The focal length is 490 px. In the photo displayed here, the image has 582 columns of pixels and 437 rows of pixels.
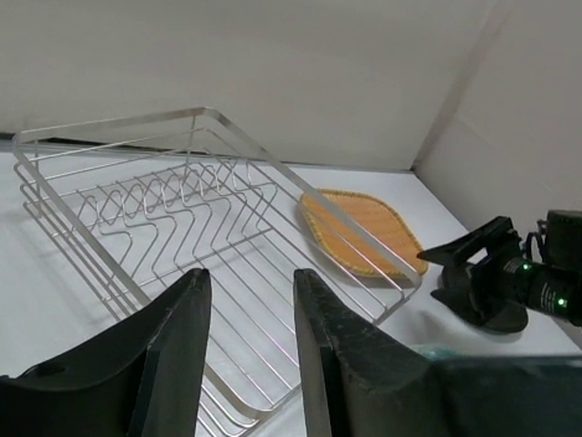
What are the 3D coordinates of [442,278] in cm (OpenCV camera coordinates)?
(24.7, 9.8, 80.3)

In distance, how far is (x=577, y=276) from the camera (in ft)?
1.722

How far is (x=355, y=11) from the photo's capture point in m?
0.810

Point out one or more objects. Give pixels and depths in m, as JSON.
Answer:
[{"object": "orange plate", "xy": [380, 216], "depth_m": 0.860}]

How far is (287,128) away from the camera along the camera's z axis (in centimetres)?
90.2

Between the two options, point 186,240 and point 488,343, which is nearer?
point 186,240

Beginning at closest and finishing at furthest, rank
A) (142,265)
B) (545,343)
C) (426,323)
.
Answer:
1. (142,265)
2. (426,323)
3. (545,343)

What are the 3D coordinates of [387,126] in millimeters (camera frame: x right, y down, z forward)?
(200, -192, 1020)

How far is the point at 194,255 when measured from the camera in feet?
2.072

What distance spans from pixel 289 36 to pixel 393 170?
17.94 inches

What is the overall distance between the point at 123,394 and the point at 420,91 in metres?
1.016

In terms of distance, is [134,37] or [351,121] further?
[351,121]

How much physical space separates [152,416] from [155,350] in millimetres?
11

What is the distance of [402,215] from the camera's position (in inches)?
36.98

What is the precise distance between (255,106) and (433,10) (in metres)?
0.368

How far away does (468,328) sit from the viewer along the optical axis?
73.5 centimetres

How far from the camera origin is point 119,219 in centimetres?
63.1

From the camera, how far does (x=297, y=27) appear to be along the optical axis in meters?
0.779
